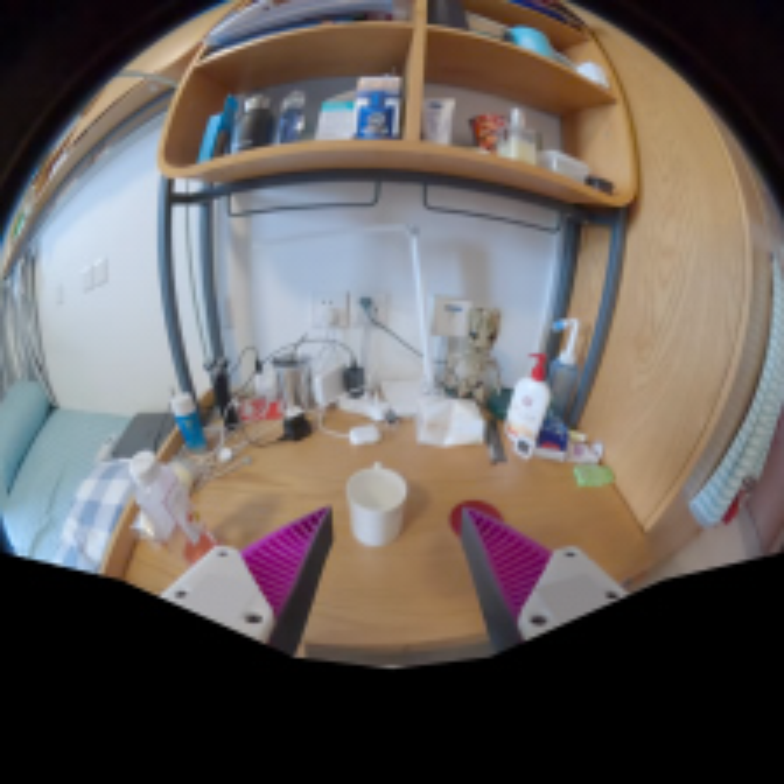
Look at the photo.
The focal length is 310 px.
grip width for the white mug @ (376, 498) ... 6.8cm
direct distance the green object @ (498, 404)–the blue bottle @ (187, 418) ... 64.7cm
